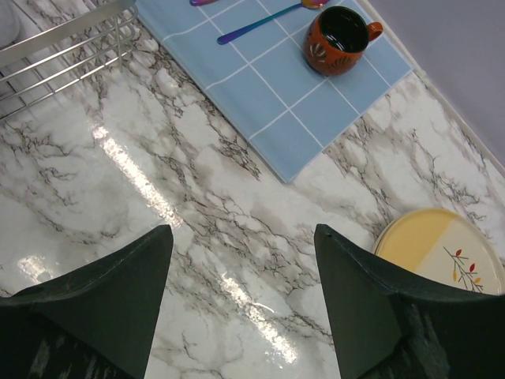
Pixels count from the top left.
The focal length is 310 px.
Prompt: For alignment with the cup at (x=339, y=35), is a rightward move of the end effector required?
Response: yes

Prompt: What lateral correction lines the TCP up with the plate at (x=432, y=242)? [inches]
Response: Maybe 9.6 inches right.

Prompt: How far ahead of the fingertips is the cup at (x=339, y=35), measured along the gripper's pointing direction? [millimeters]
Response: The cup at (x=339, y=35): 366 millimeters.

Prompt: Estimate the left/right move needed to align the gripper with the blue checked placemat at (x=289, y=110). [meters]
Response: About 0.056 meters right, I think.

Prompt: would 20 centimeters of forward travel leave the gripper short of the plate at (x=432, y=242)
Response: no

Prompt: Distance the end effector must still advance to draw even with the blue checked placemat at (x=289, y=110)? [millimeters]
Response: 272 millimeters in the pointing direction.

